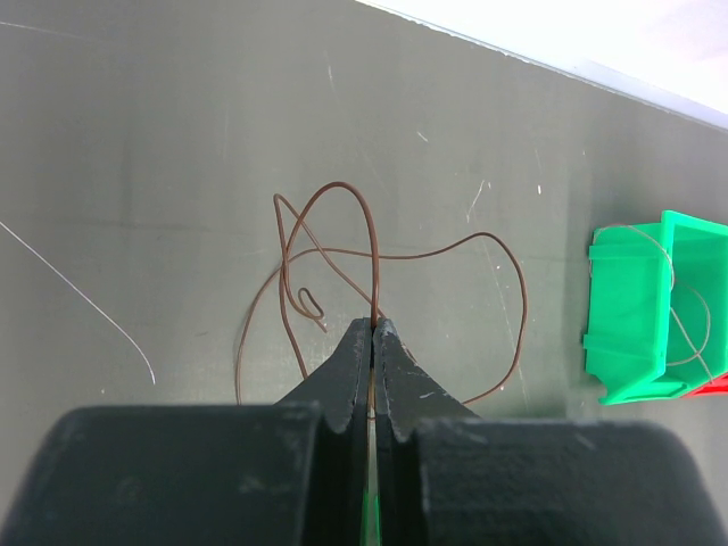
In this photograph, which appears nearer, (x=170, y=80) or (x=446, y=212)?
(x=170, y=80)

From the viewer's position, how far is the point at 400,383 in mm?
89

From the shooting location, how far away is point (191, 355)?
27.7 cm

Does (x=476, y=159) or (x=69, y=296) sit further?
(x=476, y=159)

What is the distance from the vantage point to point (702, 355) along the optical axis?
44.8cm

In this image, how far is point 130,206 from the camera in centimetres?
26.1

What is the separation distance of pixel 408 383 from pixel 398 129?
291mm

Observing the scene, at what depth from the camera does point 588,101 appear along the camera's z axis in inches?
17.78

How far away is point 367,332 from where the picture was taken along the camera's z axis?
12.8 centimetres

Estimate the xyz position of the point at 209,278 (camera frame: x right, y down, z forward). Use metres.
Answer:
(-0.102, 0.003, 0.282)

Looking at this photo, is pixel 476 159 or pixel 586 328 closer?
pixel 476 159

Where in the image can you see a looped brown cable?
(341, 188)

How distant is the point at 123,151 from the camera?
25.9cm

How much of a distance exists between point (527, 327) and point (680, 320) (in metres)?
0.195

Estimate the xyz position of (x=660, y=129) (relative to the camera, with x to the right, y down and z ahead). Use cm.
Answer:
(33.9, -16.9, 51.3)

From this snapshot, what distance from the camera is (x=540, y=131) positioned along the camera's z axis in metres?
0.419

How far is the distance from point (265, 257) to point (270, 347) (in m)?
0.061

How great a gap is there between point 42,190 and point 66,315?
0.230 ft
